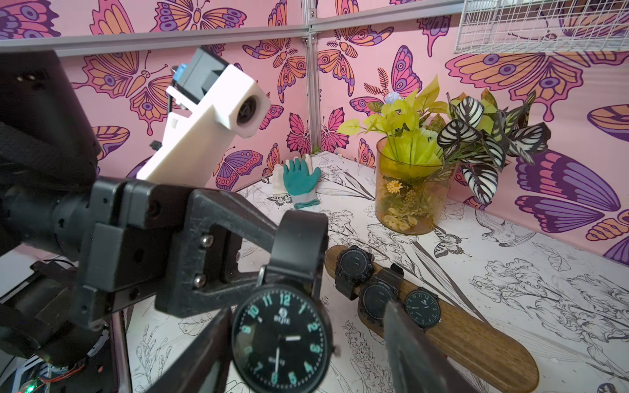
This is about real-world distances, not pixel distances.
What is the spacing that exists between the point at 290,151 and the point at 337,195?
1.102 ft

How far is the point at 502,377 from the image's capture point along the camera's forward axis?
0.221m

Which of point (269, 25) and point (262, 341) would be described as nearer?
point (262, 341)

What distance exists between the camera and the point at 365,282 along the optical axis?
0.302m

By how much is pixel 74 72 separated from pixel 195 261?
1.914 feet

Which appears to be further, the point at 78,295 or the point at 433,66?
the point at 433,66

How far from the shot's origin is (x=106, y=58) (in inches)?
18.35

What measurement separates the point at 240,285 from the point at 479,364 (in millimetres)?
271

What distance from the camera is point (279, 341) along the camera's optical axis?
0.075 metres

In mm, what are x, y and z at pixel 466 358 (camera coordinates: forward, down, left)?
(237, 166, -170)

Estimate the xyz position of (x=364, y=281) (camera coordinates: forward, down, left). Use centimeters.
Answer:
(30.2, 11.3, -7.6)

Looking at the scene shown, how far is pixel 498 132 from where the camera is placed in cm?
28.1

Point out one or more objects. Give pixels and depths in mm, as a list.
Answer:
- stand (477, 339): 244 mm
- black watch (282, 336): 75 mm

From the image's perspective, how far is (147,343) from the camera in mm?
349

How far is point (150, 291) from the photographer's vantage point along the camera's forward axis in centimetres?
12.0

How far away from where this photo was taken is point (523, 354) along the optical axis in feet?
0.751

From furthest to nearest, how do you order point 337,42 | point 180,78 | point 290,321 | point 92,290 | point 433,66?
1. point 337,42
2. point 433,66
3. point 180,78
4. point 92,290
5. point 290,321

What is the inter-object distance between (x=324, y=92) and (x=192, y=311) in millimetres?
818
